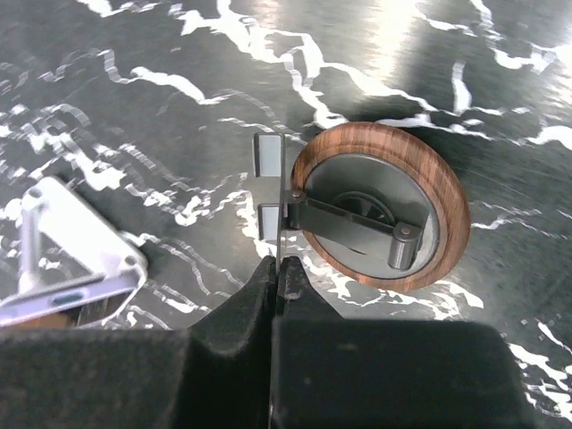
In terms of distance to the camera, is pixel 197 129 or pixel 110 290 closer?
pixel 197 129

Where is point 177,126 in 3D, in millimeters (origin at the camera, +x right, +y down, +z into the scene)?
(-70, -57, 252)

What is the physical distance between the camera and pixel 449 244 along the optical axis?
16.8cm

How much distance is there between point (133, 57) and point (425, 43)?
0.561ft

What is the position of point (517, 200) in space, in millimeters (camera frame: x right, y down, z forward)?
(117, -7, 191)

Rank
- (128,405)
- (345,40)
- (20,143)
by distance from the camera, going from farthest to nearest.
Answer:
(20,143) > (345,40) > (128,405)

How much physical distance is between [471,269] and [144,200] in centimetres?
23.3

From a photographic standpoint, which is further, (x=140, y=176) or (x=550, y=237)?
(x=140, y=176)

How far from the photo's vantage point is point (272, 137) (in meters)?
0.19

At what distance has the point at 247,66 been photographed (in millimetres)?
213

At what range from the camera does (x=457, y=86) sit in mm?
177

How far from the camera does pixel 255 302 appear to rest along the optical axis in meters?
0.09

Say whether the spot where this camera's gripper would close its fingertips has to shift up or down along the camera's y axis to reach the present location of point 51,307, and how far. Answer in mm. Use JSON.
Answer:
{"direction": "down", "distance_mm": 45}

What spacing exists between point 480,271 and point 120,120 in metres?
0.25

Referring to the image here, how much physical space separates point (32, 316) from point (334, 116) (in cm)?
23.5

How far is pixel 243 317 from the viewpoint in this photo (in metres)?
0.09

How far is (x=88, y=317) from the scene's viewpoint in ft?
1.07

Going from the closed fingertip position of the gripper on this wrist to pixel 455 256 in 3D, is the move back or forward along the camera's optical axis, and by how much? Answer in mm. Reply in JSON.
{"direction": "forward", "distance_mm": 22}

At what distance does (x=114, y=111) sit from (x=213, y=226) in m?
0.10

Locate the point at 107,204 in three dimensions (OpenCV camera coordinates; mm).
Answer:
(-144, -8, 319)

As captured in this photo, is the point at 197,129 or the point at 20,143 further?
the point at 20,143

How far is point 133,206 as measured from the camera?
1.011 feet

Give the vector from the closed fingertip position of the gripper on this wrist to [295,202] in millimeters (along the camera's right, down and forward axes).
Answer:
(7, -25, 34)

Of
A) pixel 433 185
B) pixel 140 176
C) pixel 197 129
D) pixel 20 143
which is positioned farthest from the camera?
pixel 20 143

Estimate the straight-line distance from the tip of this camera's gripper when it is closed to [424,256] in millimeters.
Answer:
71

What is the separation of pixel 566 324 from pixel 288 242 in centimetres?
17.2

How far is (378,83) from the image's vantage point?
0.19m
